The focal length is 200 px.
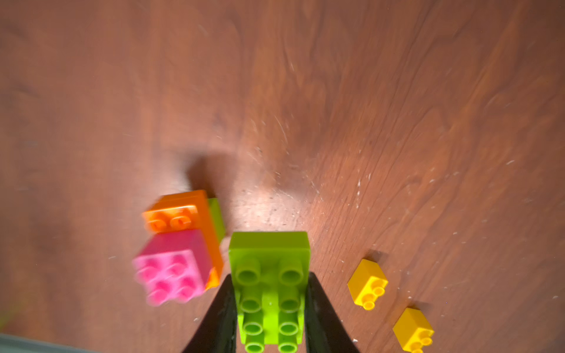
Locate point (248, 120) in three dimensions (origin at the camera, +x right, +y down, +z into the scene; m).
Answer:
(-0.018, -0.035, 0.141)

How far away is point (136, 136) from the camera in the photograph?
0.481ft

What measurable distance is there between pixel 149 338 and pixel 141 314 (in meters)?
0.036

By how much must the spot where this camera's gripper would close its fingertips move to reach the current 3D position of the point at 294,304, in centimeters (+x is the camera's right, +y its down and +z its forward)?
(0.8, 0.1, -1.2)

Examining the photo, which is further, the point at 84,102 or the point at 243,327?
the point at 84,102

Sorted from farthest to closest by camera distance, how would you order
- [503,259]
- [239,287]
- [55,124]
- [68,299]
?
[68,299] → [503,259] → [55,124] → [239,287]

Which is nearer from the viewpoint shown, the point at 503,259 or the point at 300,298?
the point at 300,298

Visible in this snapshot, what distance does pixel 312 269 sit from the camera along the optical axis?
0.185 metres

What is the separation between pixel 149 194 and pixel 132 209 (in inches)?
0.87

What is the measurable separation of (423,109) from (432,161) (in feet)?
0.125

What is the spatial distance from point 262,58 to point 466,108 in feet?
0.469

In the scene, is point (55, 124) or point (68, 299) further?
point (68, 299)

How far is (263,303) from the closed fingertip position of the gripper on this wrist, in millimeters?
11

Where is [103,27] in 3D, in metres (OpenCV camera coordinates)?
(-0.109, -0.087, 0.127)

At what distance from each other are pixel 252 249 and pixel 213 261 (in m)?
0.075

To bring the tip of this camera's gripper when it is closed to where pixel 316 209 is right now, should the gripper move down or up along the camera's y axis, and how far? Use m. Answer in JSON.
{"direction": "up", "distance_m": 0.023}

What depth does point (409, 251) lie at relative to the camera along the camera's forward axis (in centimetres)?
17.6

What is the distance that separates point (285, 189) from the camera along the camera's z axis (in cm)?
15.8

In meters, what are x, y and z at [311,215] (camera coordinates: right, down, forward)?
(0.031, 0.033, 0.165)

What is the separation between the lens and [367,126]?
141 millimetres

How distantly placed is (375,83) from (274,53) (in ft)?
0.227

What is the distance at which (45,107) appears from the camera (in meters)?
0.142

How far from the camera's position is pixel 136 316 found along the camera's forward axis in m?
0.212

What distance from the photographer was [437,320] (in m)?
0.204

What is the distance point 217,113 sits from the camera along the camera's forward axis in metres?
0.140

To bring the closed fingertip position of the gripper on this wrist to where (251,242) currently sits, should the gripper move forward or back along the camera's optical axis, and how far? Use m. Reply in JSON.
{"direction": "back", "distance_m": 0.018}

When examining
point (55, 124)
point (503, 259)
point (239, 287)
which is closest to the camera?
point (239, 287)
